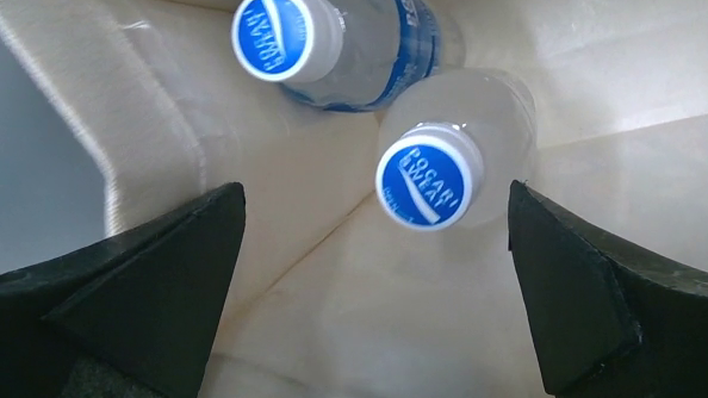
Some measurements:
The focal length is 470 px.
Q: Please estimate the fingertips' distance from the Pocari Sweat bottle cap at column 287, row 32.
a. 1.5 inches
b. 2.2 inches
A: b
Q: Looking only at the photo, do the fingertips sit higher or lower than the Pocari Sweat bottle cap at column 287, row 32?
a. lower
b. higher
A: a
